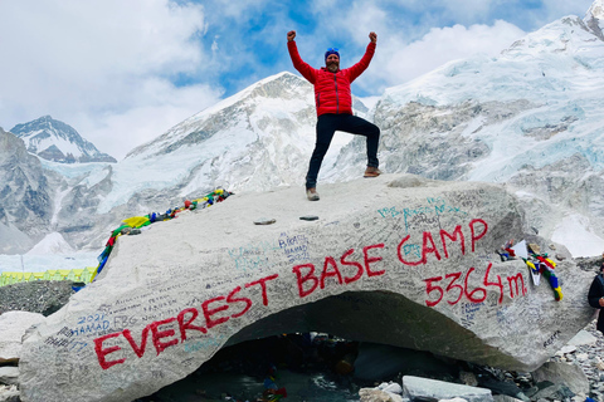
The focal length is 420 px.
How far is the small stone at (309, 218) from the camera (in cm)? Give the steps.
Endpoints: (299, 218), (318, 218)
Actual size ~ 22.5 cm
Size in pixels = 318 - 299 = 19 px
Depth = focal length * actual size / size in pixels = 420 * 22.5 / 19 = 497.4 cm
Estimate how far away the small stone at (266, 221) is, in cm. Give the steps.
Endpoints: (253, 221), (276, 221)
Actual size ~ 26.9 cm
Size in pixels = 276 - 253 = 23 px
Depth = focal length * actual size / size in pixels = 420 * 26.9 / 23 = 491.2 cm
